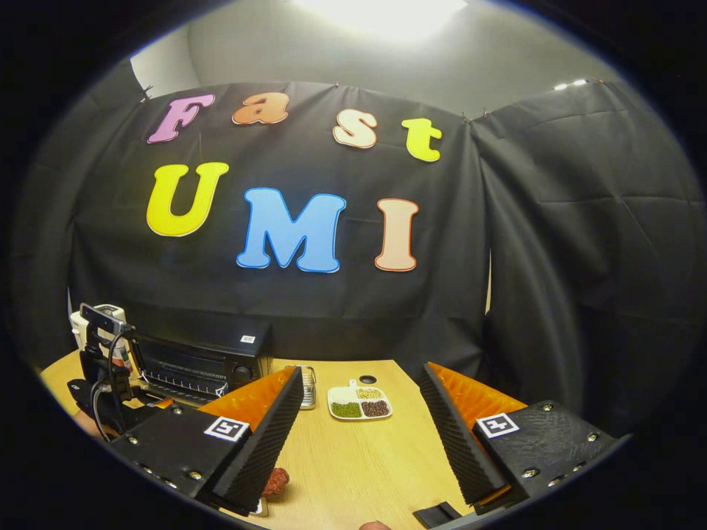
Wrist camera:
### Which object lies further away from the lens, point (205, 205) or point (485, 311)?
point (485, 311)

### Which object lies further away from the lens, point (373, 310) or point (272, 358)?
point (373, 310)

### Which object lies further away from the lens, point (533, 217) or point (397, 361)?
point (397, 361)

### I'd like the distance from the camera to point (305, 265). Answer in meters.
0.728

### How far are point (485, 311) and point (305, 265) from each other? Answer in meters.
0.686

